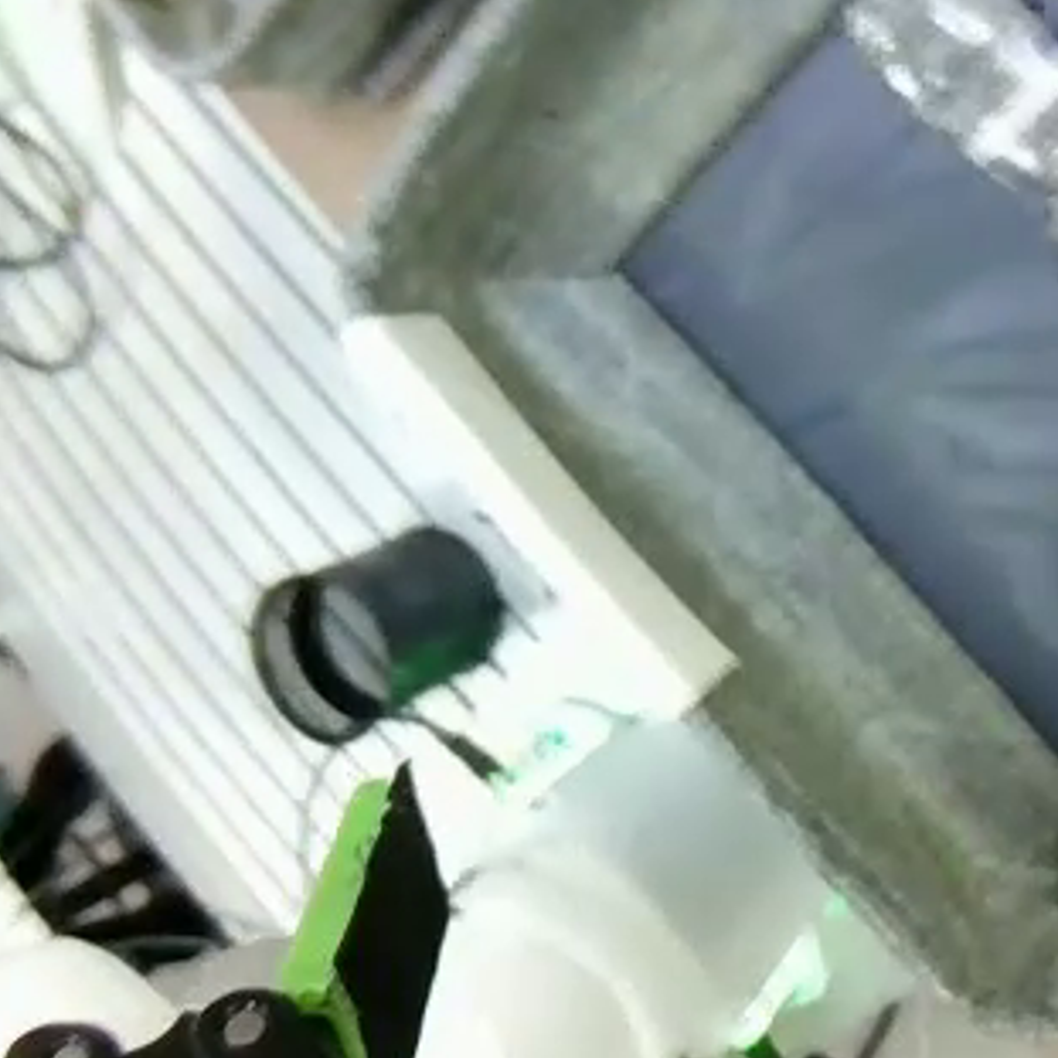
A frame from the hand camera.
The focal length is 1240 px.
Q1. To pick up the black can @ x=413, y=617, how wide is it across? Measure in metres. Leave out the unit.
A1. 0.070

